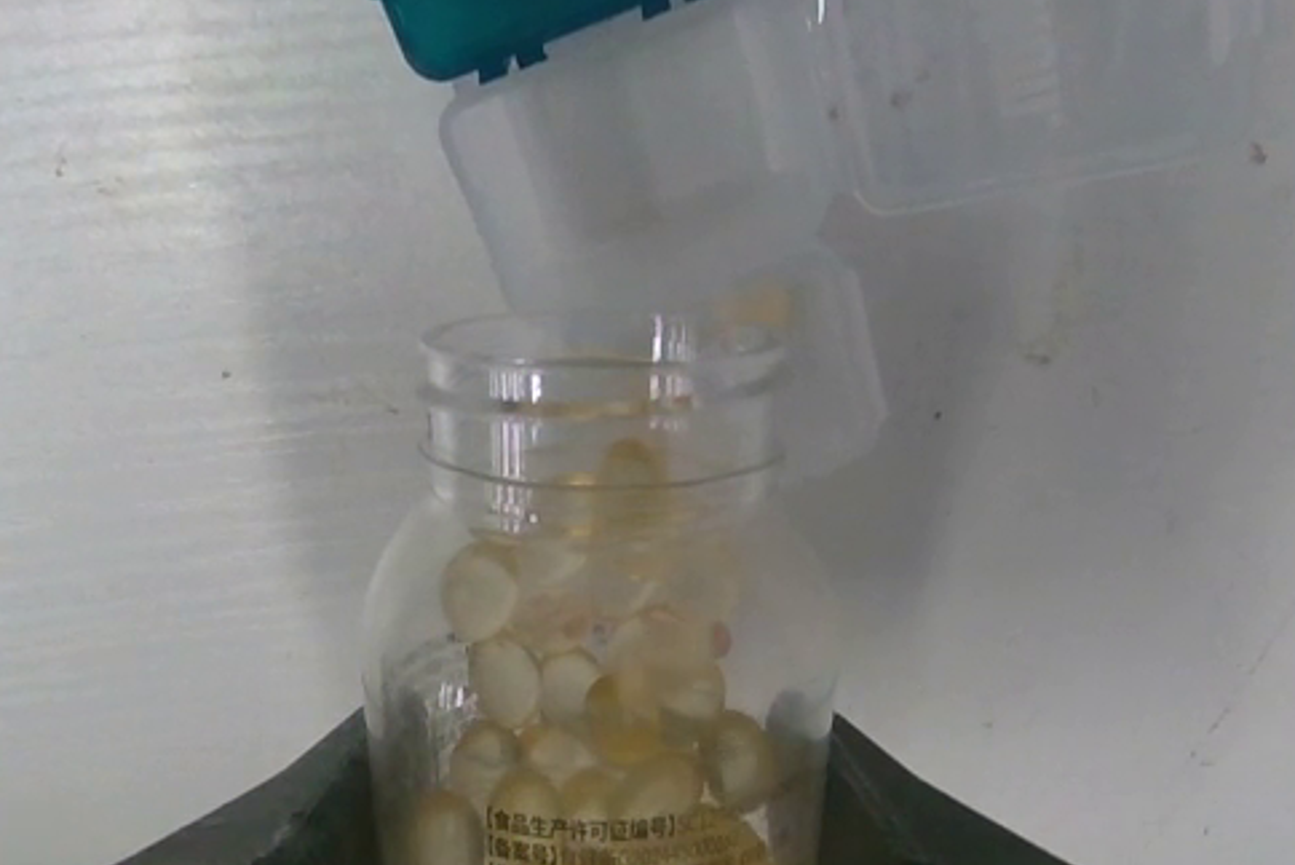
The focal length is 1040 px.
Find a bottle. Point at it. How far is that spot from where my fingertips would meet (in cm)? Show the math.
Where the fingertips would meet: at (601, 709), depth ≈ 14.9 cm
Bottle: at (603, 638), depth ≈ 9.9 cm
Ahead = object depth − fingertip depth = 9.9 − 14.9 = -5.0 cm
Right of the fingertips ≈ 0.1 cm
Down from the fingertips ≈ -1.3 cm
Straight-line distance = √(ahead² + right² + down²) = √((-5.0)² + 0.1² + (-1.3)²) = 5.2 cm
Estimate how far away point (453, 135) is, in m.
0.131
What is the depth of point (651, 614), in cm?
9.9
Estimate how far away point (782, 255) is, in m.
0.140
